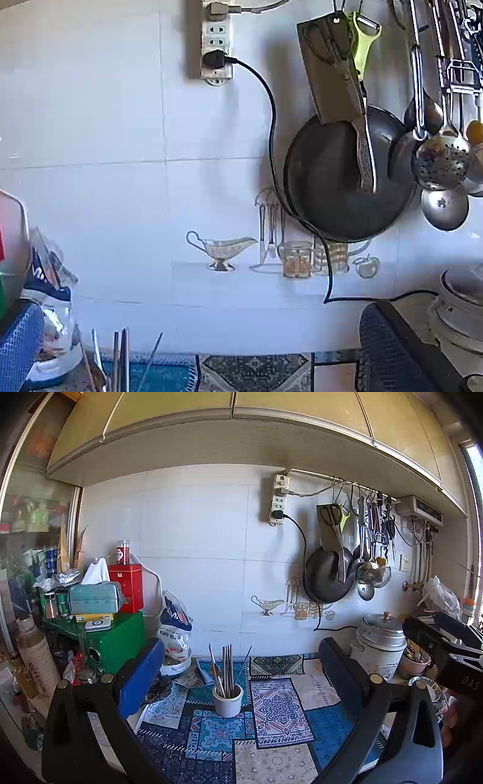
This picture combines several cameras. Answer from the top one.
**Range to point 269,211, in millimeters?**
695 mm

**Point 19,99 or point 416,25: which one is nearer the camera?**
Point 416,25

**Is the pan near 350,174 nearer the camera than point 242,295 is?**
Yes

**Please give distance of the pan near 350,174 from point 416,25. [millimeters]**
276 mm

**From where this photo was taken, how far away is point 425,43, in millimeters?**
556 mm

**Tell me the distance from the camera to point 362,219. [millimeters]**
618 mm

**Based on this photo, what's the distance between point 269,211 and point 425,43, in millimeters?**
420 mm

